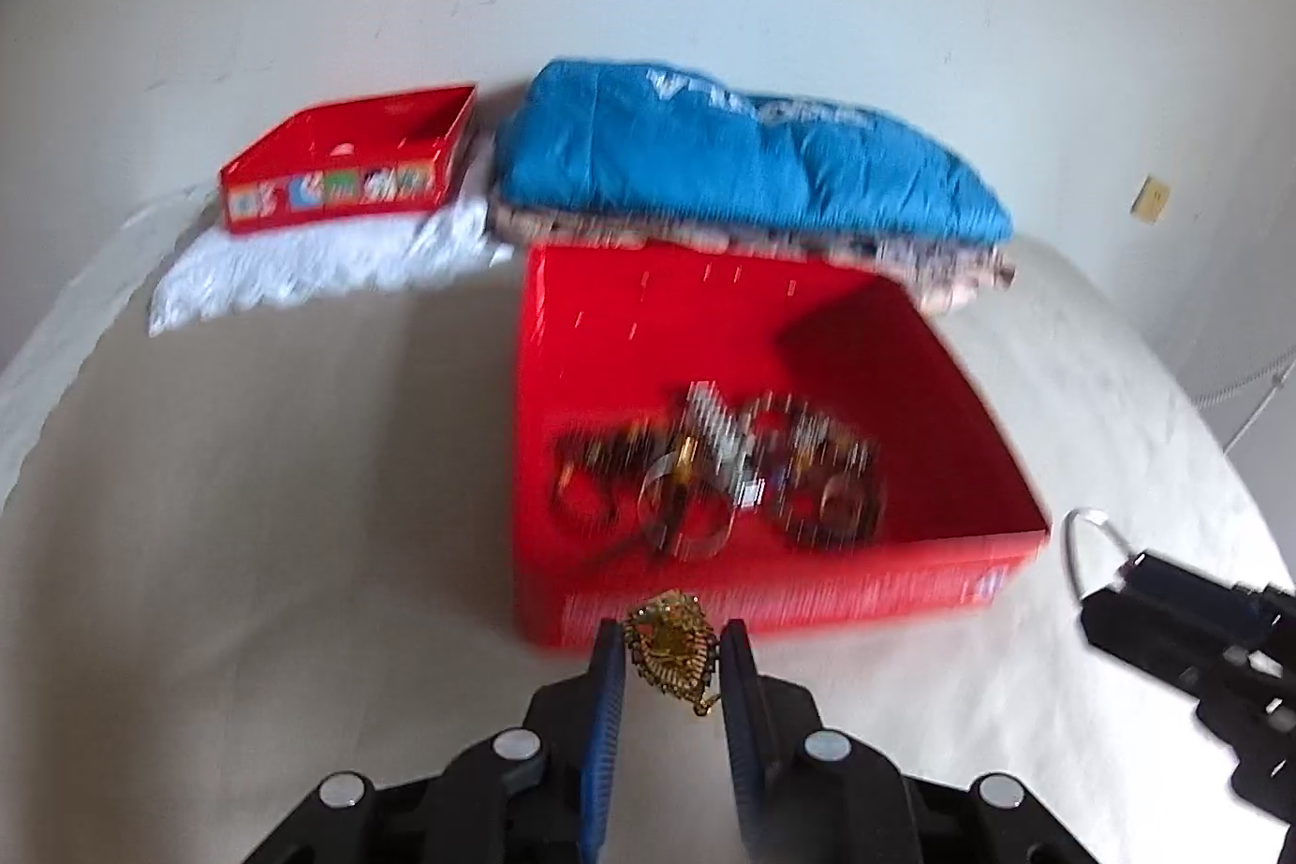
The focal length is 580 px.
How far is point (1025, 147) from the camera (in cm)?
63.2
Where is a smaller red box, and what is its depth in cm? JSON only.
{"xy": [351, 156], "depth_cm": 36.3}
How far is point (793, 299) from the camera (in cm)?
38.0
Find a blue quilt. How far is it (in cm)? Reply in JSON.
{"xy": [742, 156], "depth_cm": 40.3}
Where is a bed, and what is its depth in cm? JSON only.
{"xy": [200, 538], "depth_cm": 23.2}
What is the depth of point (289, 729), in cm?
19.0
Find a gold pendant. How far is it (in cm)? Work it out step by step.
Pixel: (670, 642)
Opposite edges: (649, 599), (709, 714)
Span in the image = sqrt((709 - 649)**2 + (714 - 599)**2) = 130 px
Physical span ~ 2.9 cm
Depth = focal length * physical span / span in the image = 580 * 2.9 / 130 = 12.9 cm
